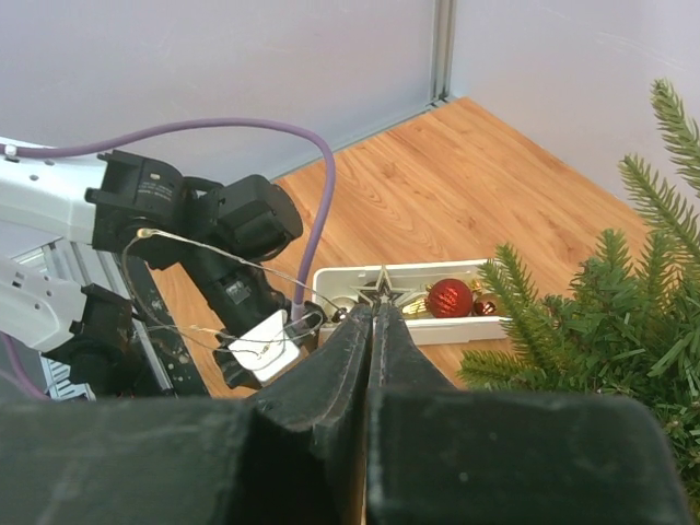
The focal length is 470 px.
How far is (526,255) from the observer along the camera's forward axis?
27.73 inches

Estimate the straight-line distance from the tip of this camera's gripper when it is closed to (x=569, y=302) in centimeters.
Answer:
11.6

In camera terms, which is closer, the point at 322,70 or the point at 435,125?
the point at 322,70

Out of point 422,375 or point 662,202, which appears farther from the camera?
point 662,202

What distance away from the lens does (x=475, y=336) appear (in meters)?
0.607

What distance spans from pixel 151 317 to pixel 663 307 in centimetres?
65.0

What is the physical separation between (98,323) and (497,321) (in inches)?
17.88

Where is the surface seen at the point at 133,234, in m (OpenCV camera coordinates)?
(-0.173, -0.023, 0.393)

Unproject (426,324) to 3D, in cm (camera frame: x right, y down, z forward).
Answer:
(9.5, 7.7, 57.8)

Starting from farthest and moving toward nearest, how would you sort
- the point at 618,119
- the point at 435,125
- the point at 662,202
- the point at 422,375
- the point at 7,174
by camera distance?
the point at 435,125 → the point at 618,119 → the point at 7,174 → the point at 662,202 → the point at 422,375

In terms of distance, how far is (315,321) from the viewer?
1.550 ft

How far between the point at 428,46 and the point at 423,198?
364mm

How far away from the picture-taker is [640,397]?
0.671ft

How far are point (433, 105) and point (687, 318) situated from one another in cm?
90.6

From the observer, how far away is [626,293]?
0.685ft

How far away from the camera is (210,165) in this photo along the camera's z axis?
0.858 meters

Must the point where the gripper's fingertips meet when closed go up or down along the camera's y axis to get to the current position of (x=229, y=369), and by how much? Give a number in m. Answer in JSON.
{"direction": "down", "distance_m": 0.084}

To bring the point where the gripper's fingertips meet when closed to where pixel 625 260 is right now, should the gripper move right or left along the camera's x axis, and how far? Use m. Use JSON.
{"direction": "right", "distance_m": 0.126}

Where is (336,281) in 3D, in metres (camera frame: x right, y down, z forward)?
(-0.017, 0.026, 0.646)

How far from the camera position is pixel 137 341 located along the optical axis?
667mm

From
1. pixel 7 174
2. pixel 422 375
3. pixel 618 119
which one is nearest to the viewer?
pixel 422 375

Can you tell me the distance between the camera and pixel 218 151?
0.850 meters

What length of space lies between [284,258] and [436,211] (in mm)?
261

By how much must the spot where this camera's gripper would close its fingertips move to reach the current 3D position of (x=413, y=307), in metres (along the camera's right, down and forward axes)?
(0.081, 0.044, 0.481)

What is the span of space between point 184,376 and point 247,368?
0.230 metres

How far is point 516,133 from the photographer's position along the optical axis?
0.892 m

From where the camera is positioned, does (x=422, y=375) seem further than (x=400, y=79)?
No
